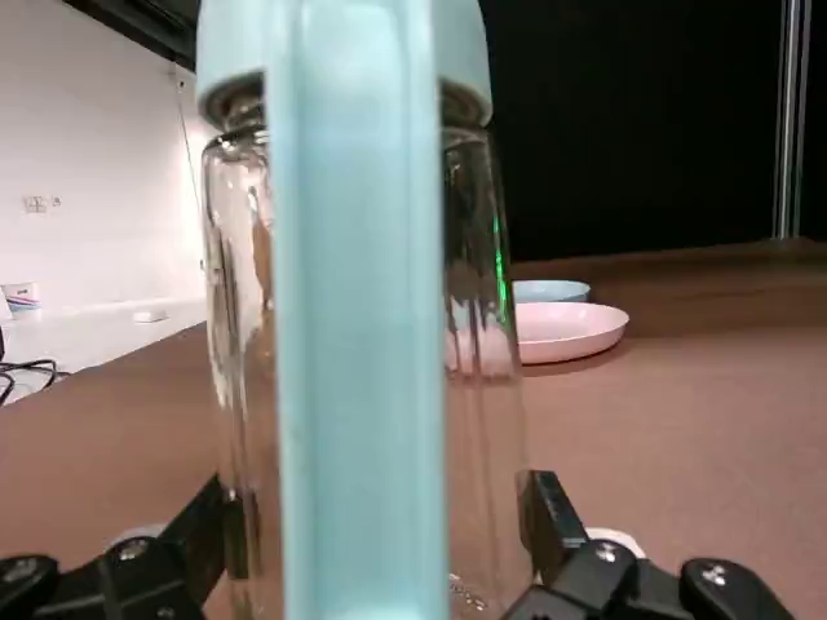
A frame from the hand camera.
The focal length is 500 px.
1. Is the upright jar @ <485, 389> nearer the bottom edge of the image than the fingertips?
no
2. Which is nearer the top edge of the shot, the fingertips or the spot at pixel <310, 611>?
the fingertips
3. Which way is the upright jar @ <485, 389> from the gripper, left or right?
right
